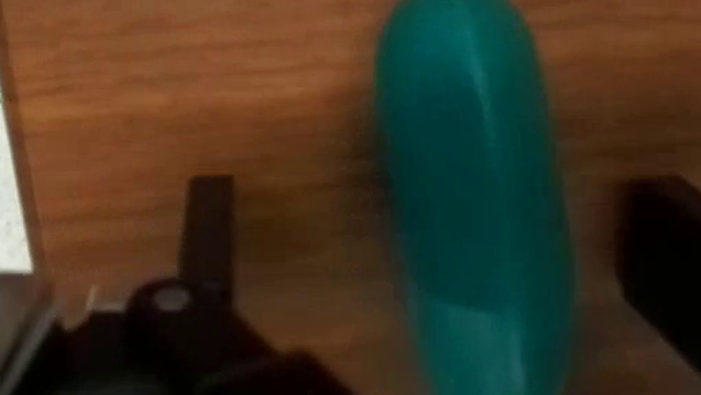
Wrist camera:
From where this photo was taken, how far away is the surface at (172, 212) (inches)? 6.8
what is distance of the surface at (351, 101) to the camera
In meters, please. 0.167
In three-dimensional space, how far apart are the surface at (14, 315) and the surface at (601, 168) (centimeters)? 9.9
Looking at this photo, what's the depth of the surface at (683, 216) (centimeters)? 15.5
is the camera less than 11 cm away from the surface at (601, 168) no
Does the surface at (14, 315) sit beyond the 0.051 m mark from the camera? yes
